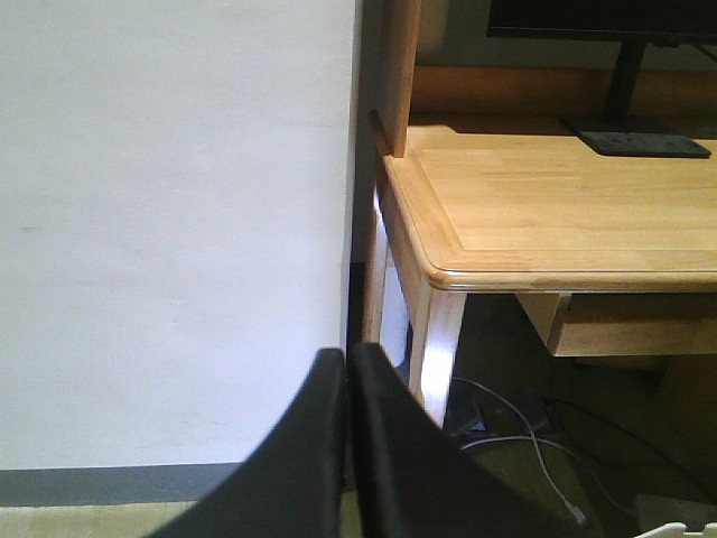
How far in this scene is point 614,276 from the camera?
0.54m

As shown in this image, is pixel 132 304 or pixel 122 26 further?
pixel 132 304

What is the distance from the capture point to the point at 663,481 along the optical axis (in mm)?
1230

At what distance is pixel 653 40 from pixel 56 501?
1.31m

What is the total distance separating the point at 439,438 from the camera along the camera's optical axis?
0.08m

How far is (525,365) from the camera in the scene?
5.009 ft

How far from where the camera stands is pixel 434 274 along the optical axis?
533 mm

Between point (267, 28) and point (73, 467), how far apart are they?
34.63 inches

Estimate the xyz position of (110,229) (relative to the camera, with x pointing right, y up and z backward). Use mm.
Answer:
(-339, 24, -798)

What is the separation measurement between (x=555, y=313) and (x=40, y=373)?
2.664 feet

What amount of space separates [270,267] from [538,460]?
0.82 meters

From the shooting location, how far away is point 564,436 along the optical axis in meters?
1.32

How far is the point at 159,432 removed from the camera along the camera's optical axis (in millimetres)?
1016

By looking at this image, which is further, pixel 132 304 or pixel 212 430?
pixel 212 430

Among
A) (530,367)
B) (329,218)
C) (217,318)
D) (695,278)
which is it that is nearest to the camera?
(695,278)

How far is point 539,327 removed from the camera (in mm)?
619

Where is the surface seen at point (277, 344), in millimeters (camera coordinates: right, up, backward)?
(-117, -166, -933)

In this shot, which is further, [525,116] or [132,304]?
[525,116]

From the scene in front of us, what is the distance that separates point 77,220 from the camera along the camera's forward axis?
0.79 m

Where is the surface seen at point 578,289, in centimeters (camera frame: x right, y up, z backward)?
(22.5, -4.3, -54.3)

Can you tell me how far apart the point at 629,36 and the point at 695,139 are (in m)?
0.23

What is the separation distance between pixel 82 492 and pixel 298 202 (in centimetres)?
75.4

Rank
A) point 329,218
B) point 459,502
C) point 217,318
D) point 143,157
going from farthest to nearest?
1. point 217,318
2. point 329,218
3. point 143,157
4. point 459,502
